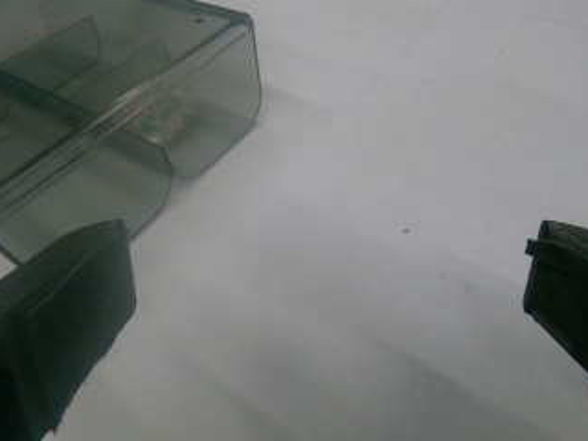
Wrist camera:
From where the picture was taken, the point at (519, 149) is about 171 mm away.
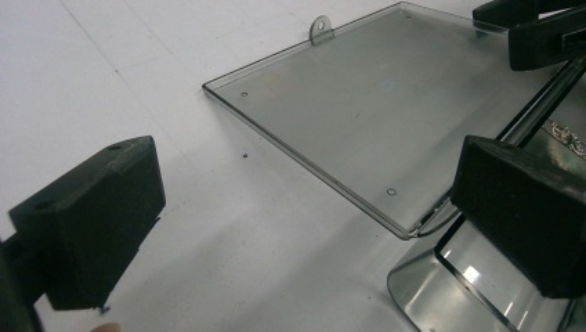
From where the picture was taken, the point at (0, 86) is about 137 mm away.
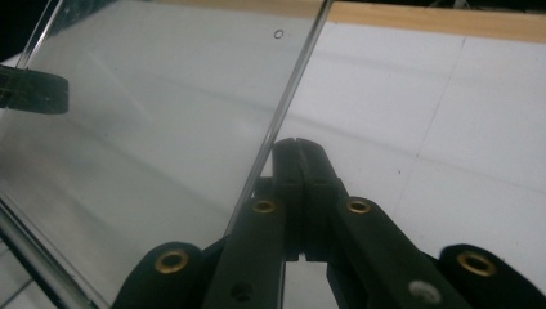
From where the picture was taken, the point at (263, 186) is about 87 mm away.
